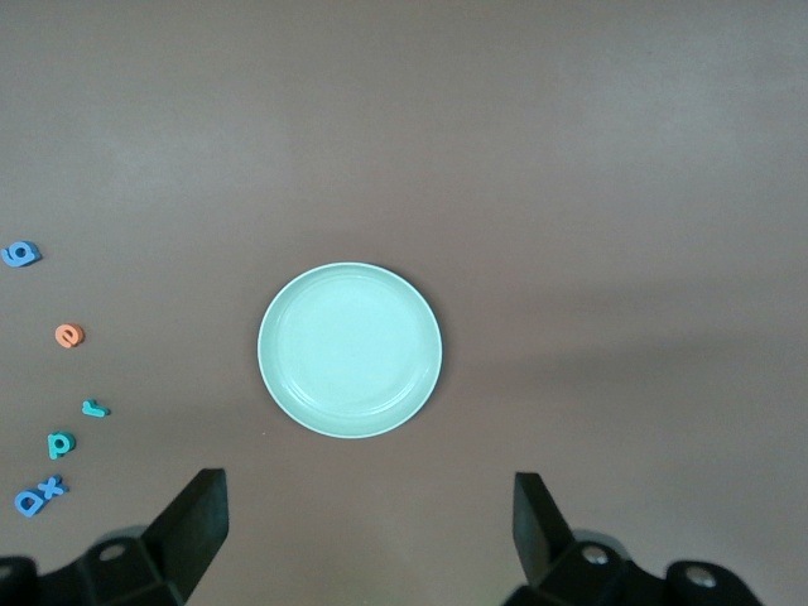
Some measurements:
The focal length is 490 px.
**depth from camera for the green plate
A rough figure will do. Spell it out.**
fifty-five centimetres

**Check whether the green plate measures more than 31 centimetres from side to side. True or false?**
false

